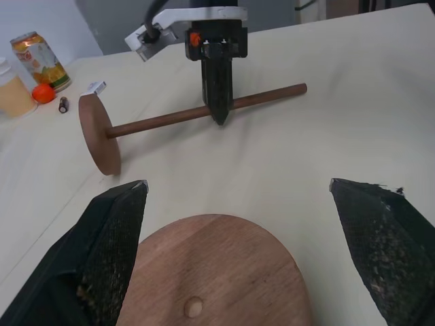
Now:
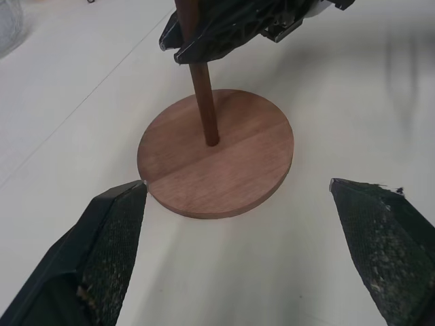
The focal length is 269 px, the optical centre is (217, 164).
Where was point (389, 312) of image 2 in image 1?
on the gripper
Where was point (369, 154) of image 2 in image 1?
hidden
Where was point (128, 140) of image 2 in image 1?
hidden
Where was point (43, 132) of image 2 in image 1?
out of view
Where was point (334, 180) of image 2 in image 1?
on the gripper
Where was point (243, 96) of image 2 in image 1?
[230, 223]
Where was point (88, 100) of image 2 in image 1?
[46, 236]
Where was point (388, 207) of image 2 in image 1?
on the gripper
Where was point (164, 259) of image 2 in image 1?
out of view
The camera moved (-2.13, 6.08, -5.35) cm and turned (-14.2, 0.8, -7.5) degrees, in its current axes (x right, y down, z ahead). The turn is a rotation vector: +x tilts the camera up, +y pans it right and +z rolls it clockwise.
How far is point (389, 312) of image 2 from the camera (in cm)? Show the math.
Same point in image 1: it moves with the camera, so can't triangulate
Depth ≈ 6.9 cm
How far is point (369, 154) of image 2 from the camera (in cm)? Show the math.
Same point in image 1: hidden, so can't triangulate
Depth ≈ 21.5 cm
